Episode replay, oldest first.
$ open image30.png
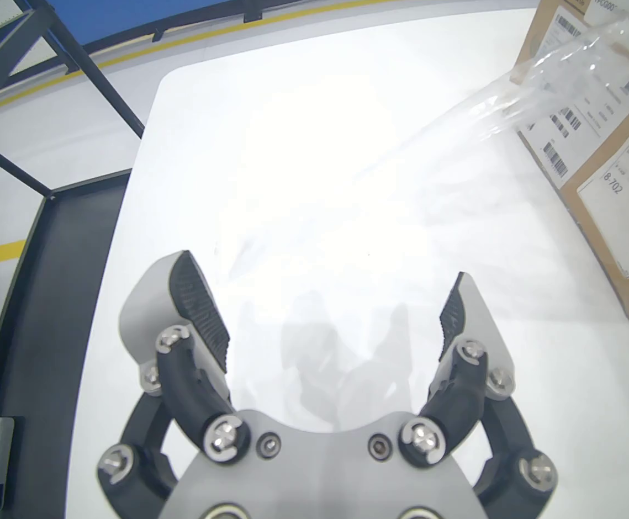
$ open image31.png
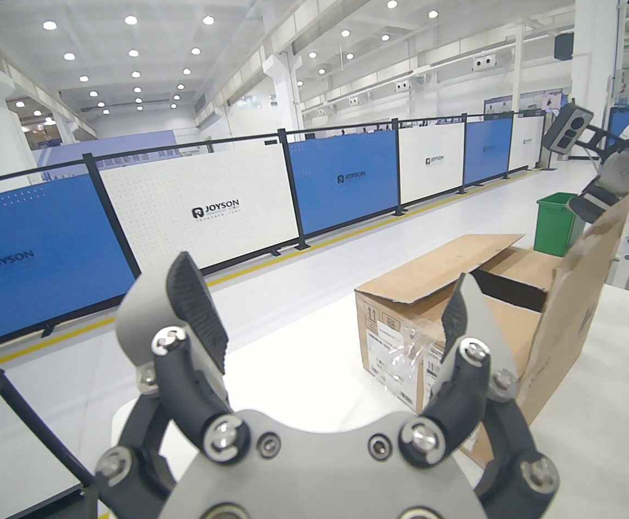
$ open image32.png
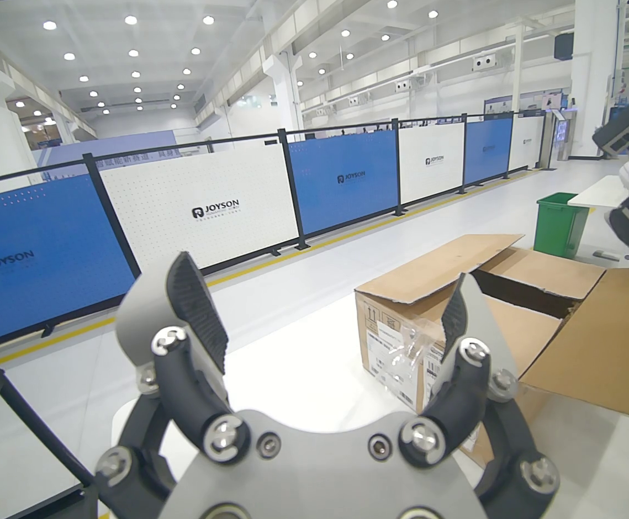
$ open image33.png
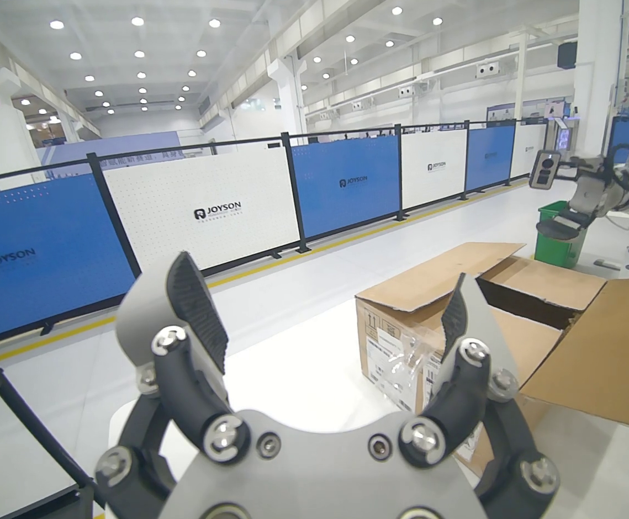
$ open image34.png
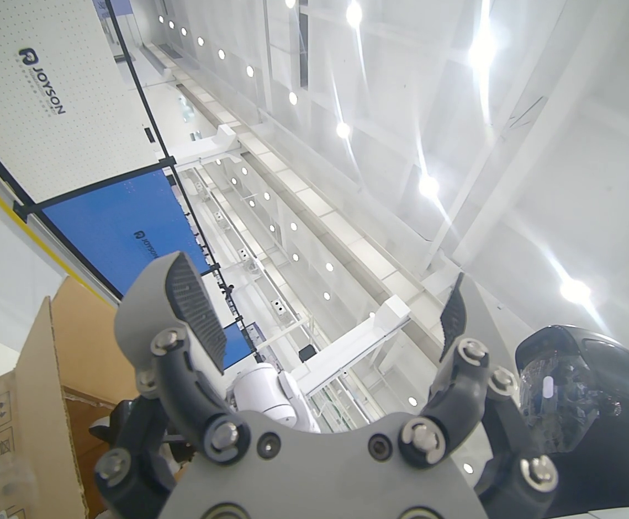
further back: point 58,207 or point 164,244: Point 164,244.
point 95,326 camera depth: 0.373 m.
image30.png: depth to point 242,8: 1.743 m.
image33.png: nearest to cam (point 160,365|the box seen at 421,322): Point 160,365.
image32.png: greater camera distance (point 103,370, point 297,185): Point 297,185.
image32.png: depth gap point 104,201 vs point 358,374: 1.401 m.
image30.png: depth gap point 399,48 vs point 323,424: 0.160 m.
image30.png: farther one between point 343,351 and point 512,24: Point 512,24.
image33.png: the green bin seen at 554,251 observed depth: 1.746 m.
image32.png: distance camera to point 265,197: 2.434 m.
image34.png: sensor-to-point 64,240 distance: 2.087 m.
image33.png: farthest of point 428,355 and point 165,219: Point 165,219.
